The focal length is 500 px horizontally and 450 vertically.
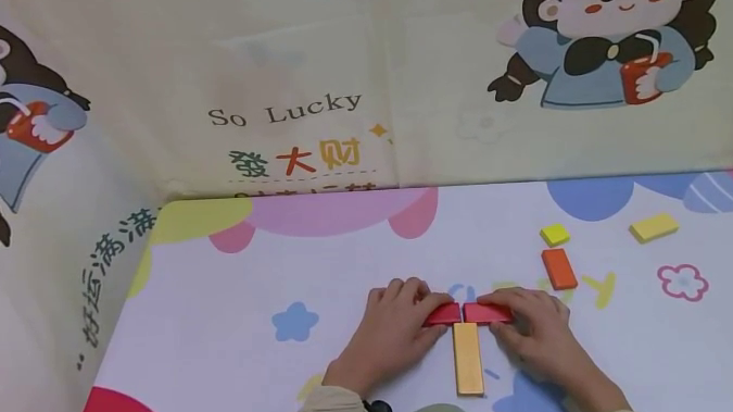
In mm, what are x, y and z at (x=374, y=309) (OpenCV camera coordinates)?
(11, 142, 650)

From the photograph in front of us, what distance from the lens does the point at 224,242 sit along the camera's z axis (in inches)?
30.79

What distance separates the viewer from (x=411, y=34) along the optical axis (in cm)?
60.3

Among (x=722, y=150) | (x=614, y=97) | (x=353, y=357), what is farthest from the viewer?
(x=722, y=150)

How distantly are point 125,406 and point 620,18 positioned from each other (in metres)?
0.790

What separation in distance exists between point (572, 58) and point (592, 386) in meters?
0.423

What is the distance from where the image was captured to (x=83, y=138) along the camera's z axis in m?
0.747

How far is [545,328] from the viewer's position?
579 mm

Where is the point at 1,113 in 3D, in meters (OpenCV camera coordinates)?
(-0.469, -0.133, 0.660)

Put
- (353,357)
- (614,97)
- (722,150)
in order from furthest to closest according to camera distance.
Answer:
(722,150)
(614,97)
(353,357)

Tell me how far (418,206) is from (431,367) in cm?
26.6

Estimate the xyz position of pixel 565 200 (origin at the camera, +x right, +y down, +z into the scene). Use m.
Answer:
(0.304, -0.010, 0.758)

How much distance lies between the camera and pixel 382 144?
0.753 meters

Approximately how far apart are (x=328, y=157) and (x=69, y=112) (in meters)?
0.366

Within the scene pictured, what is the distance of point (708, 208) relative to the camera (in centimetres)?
71.8

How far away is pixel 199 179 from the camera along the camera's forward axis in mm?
824

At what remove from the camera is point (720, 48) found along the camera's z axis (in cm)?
59.5

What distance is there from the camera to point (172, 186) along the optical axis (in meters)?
0.855

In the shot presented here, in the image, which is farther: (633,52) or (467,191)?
(467,191)

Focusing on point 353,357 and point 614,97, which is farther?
point 614,97

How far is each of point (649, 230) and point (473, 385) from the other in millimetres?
348

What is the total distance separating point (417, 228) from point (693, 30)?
467 millimetres
